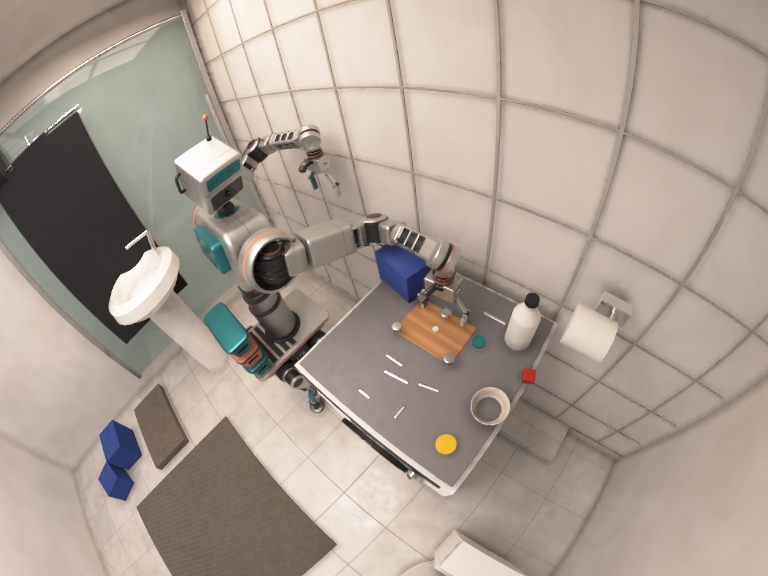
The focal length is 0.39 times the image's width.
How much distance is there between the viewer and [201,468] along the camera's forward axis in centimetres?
146.1

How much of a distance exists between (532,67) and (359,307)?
0.902m

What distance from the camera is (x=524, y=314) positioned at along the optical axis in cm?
75.1

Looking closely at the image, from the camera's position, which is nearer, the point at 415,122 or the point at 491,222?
the point at 415,122

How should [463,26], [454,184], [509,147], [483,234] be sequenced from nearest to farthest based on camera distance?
1. [463,26]
2. [509,147]
3. [454,184]
4. [483,234]

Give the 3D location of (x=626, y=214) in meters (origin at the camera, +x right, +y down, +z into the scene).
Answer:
(0.583, -0.177, 0.543)

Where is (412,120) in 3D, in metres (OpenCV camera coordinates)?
(0.086, -0.506, 0.809)

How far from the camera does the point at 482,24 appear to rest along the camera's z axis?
0.465 m

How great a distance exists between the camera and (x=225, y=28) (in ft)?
3.125

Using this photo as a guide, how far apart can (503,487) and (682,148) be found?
5.233 feet

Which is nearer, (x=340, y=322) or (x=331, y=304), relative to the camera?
(x=340, y=322)

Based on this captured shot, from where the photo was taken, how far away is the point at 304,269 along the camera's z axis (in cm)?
92.2

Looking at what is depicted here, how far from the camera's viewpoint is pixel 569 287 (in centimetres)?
81.1

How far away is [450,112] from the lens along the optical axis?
0.707 meters

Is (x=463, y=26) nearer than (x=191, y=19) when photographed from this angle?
Yes

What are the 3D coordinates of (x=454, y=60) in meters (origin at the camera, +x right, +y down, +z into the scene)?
(0.175, -0.563, 0.582)

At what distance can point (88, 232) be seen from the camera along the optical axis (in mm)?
1111

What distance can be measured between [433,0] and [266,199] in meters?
1.881

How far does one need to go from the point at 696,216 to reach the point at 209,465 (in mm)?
2489

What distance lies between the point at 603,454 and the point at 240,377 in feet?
7.851

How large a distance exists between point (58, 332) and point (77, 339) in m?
0.170

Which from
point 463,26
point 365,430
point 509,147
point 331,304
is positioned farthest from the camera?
point 331,304

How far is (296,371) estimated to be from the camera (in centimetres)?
135.2
